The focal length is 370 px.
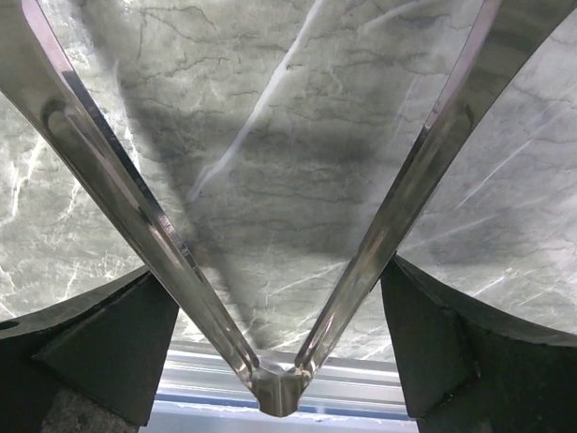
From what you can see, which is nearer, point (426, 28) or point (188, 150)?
point (426, 28)

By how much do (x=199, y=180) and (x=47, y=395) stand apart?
0.073 m

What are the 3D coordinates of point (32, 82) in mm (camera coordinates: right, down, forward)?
(-55, -29, 79)

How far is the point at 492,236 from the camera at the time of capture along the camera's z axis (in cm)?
13.8

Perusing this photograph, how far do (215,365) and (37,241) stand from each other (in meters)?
0.120

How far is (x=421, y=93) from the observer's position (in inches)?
3.96

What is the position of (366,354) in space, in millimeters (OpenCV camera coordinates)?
(44, 77, 204)

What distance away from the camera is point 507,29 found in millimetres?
81

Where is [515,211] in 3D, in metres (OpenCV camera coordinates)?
(0.081, -0.002, 0.129)

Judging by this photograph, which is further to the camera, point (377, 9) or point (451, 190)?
point (451, 190)

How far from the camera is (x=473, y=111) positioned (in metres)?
0.091

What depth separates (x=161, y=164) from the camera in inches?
4.71

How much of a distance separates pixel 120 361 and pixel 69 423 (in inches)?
0.82

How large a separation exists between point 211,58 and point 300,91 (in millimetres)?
25

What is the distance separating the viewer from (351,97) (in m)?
0.102

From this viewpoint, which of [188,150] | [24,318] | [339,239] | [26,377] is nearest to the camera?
[26,377]

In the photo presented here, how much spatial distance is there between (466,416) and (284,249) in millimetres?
86

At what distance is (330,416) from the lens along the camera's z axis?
0.269 metres

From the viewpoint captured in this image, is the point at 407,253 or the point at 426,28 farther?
the point at 407,253

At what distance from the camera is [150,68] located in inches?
3.87

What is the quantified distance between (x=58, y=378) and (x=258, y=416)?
0.753 feet

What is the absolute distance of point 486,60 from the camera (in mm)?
84

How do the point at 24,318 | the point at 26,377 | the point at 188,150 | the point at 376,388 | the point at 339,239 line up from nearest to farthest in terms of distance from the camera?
the point at 26,377
the point at 24,318
the point at 188,150
the point at 339,239
the point at 376,388
